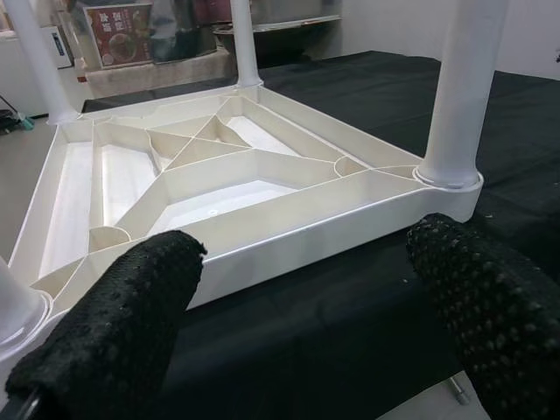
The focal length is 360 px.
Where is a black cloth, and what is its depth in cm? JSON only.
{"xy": [283, 358], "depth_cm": 21.0}
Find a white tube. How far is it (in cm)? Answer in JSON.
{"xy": [448, 166], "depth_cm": 28.9}
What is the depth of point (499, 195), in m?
0.331
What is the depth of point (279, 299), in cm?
24.2
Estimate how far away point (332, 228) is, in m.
0.255
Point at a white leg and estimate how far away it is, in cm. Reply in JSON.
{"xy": [248, 69], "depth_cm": 69.6}
